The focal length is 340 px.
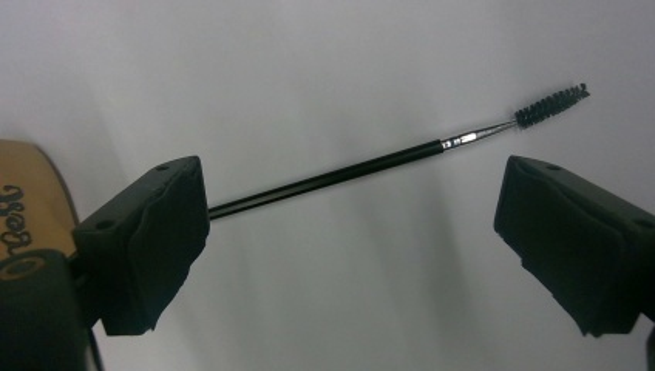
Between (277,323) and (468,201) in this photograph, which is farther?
(277,323)

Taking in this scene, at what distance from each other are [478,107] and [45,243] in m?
0.196

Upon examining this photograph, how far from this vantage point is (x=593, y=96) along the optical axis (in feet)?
0.433

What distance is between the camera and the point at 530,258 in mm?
86

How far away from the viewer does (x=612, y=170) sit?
136 mm

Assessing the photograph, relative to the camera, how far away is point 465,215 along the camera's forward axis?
0.146 meters

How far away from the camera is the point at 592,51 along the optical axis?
0.130 metres

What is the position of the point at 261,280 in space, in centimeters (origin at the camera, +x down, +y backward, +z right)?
(4.6, -16.3, -3.2)

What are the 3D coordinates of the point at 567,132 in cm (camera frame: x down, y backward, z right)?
(-2.2, -13.5, 9.8)

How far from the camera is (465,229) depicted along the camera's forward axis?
0.147 m

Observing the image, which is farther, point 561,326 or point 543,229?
point 561,326

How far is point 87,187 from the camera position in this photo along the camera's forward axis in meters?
0.167

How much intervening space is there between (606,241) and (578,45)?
103mm

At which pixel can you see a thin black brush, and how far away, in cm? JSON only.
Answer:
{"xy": [340, 176], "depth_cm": 15.0}

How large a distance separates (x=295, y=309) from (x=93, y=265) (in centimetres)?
11.5

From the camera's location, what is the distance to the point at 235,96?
15.0cm

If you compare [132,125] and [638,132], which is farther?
[132,125]

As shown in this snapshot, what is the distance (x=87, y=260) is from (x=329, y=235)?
104mm
